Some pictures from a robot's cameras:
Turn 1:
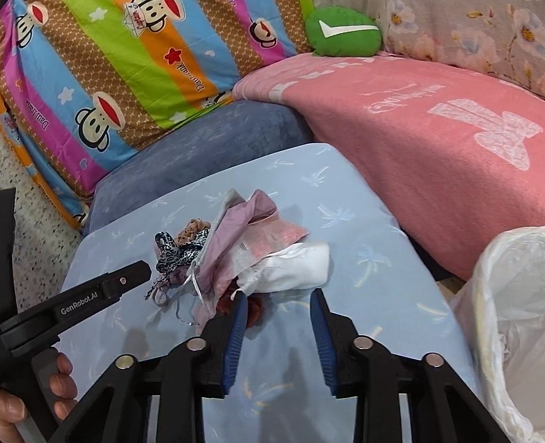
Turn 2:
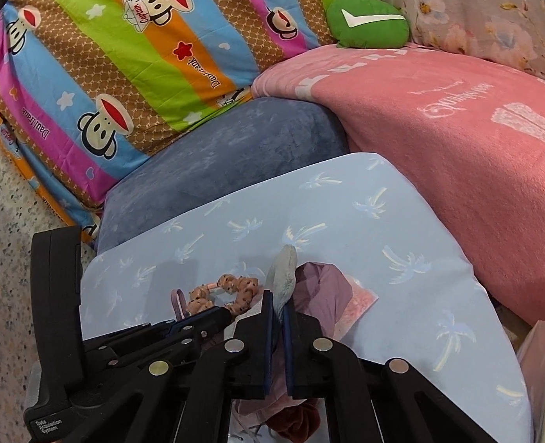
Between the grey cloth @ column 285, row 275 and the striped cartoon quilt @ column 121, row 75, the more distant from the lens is the striped cartoon quilt.
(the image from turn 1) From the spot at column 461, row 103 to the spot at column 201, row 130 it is 30 inches.
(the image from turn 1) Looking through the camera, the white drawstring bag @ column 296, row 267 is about 8 inches away.
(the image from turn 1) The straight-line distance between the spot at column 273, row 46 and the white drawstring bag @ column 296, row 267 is 40 inches.
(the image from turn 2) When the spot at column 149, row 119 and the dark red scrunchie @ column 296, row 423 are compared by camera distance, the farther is the spot at column 149, row 119.
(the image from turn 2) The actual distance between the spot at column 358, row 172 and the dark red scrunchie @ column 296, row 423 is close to 12 inches.
